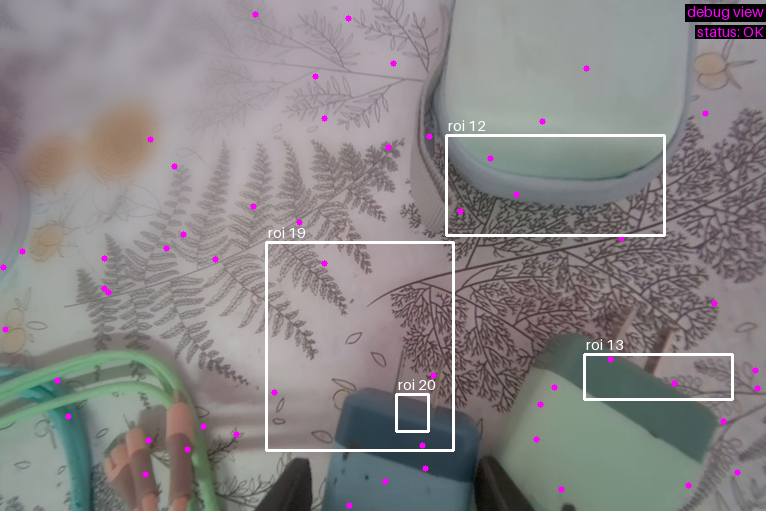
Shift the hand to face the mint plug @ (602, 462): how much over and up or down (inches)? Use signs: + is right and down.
2.2, -0.5

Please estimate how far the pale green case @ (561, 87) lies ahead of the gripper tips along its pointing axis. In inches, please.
1.6

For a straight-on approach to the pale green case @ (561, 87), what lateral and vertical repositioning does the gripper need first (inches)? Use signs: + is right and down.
1.8, -3.6

